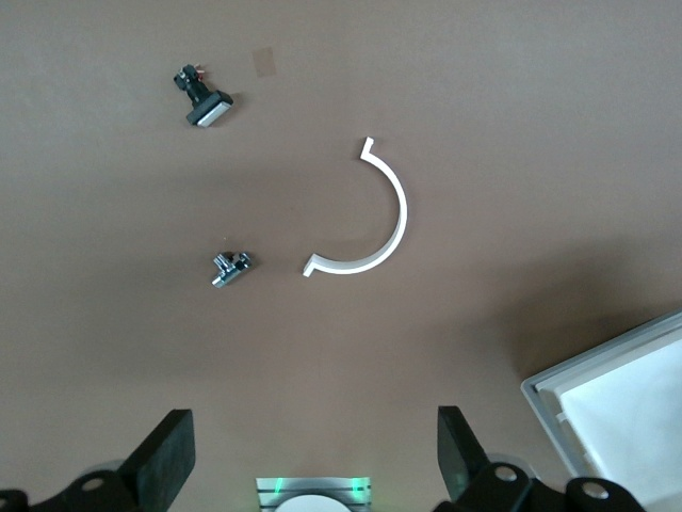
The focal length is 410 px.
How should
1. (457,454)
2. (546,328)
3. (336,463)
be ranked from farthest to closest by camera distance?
(336,463), (546,328), (457,454)

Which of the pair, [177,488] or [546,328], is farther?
[546,328]

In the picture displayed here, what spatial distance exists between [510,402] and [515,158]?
0.369 meters

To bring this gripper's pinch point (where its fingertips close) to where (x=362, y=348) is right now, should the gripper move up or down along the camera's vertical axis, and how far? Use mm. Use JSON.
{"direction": "down", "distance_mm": 66}

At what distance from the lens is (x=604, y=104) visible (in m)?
0.479

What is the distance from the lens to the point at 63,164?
0.523 m

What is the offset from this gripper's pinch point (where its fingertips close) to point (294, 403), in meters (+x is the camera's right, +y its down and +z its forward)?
(-0.067, 0.161, 0.479)

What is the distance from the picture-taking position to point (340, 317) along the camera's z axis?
1.929ft

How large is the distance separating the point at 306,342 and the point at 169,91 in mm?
375

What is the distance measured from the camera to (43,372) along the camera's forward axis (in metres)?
0.637

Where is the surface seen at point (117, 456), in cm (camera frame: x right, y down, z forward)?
(-38.4, 33.0, 69.3)

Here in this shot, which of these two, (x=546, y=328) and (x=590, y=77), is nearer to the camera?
(x=590, y=77)

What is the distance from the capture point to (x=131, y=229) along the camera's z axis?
551 millimetres

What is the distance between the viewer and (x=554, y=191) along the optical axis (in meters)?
0.517

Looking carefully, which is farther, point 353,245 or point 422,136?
point 353,245

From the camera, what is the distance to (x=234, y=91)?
487mm

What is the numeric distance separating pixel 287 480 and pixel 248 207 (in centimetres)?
47.3

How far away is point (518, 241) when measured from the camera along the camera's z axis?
541 millimetres

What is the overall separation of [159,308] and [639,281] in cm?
66.9

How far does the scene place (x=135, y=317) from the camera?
0.598 meters

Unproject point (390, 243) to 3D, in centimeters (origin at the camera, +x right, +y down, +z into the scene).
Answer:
(5.9, -2.2, 53.2)

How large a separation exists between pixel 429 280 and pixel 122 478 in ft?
1.602

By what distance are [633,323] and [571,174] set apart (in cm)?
24.4

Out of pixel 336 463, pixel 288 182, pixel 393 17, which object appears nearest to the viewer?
pixel 393 17

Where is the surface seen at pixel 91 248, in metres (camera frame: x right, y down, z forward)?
(-0.347, -0.017, 0.562)

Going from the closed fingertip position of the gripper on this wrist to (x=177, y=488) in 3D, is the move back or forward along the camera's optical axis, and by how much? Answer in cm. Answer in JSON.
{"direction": "back", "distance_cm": 3.1}

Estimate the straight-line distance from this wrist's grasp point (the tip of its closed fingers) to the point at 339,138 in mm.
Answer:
399
